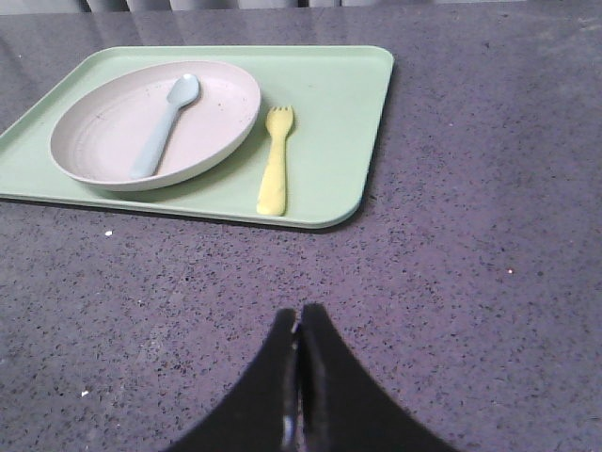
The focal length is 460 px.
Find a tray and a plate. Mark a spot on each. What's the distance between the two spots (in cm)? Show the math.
Tray: at (335, 85), depth ~ 48.0 cm
Plate: at (99, 138), depth ~ 45.6 cm
Difference across the image ~ 24.1 cm
Depth difference = 48.0 - 45.6 = 2.4 cm
Straight-line distance = sqrt(difference across the image**2 + depth difference**2) = sqrt(24.1**2 + 2.4**2) = 24.2 cm
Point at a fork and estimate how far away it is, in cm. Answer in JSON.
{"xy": [278, 121], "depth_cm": 43.4}
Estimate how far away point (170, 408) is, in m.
0.264
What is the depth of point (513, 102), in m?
0.424
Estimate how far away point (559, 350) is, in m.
0.258
